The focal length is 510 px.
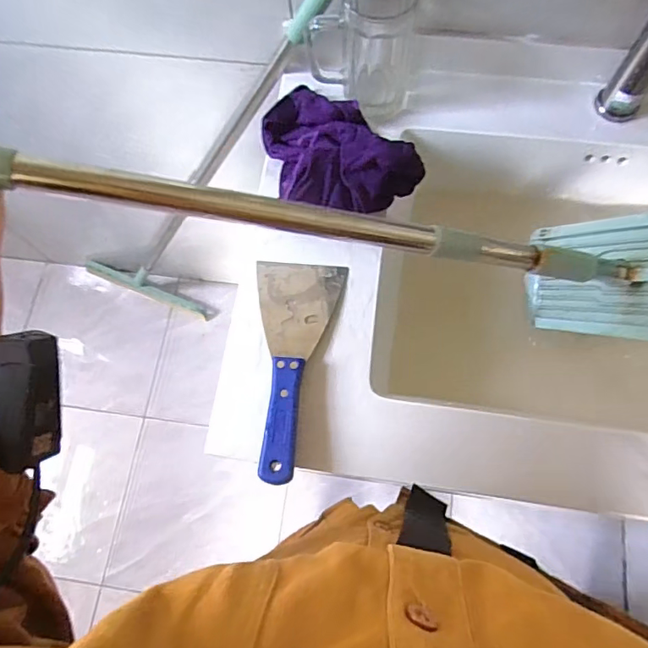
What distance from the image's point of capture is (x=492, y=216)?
68.3 cm

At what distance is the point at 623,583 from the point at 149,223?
1544 millimetres

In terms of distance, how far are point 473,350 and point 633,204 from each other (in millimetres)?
274

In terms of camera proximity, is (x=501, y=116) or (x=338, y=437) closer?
(x=338, y=437)

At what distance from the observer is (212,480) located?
129.2 cm

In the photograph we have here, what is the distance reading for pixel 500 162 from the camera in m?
0.63

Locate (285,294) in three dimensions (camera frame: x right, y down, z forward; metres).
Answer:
(-0.041, -0.031, 0.538)

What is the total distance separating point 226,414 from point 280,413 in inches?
2.40

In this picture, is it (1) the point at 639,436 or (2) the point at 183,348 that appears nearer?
(1) the point at 639,436

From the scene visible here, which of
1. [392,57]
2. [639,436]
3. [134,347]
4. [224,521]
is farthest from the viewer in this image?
[134,347]

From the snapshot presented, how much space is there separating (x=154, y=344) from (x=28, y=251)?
1.561ft

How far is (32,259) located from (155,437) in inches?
25.78

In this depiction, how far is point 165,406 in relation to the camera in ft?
4.46

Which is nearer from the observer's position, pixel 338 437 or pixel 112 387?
pixel 338 437

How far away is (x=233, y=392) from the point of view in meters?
0.51

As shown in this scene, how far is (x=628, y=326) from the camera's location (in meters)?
0.49

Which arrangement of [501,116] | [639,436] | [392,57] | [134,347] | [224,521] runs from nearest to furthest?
[639,436] → [392,57] → [501,116] → [224,521] → [134,347]

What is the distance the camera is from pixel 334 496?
4.073ft

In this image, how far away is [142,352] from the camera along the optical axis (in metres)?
1.39

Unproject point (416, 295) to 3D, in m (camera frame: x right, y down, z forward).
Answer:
(0.133, -0.041, 0.733)

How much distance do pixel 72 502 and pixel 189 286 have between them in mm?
624

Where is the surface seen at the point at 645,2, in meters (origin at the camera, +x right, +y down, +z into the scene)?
(0.325, -0.324, 0.515)

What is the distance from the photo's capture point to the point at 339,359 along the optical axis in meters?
0.52
